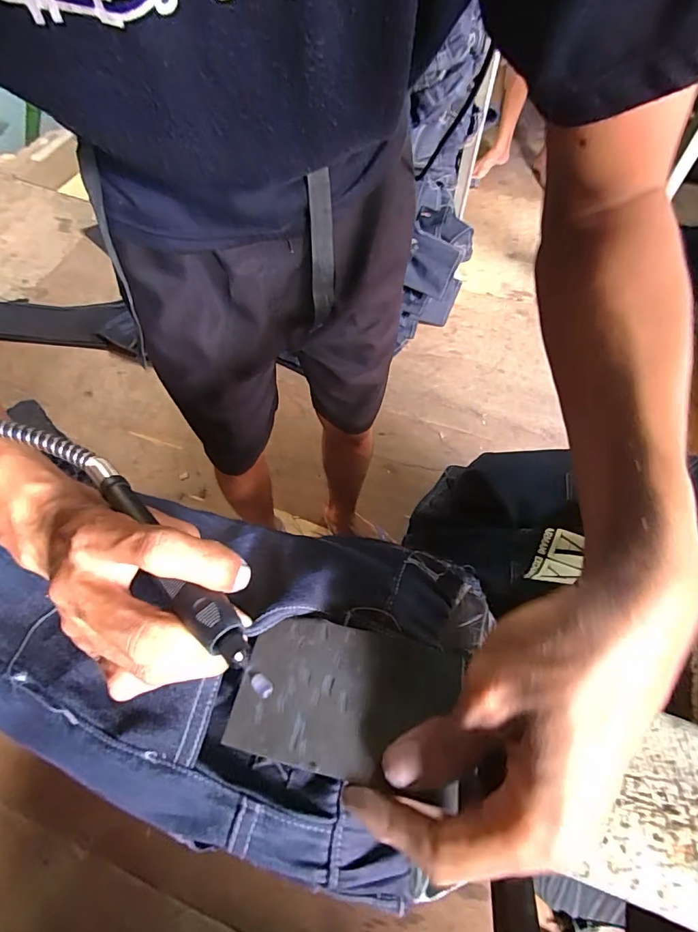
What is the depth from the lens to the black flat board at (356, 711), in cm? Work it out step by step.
Edges: (253, 645), (453, 706)
Physical size across the view ~ 10.5 cm
Size in the image = sqrt((453 - 253)**2 + (706 - 645)**2) = 209 px
Focal length ~ 450 px
Depth = focal length * physical size / size in the image = 450 * 10.5 / 209 = 22.6 cm
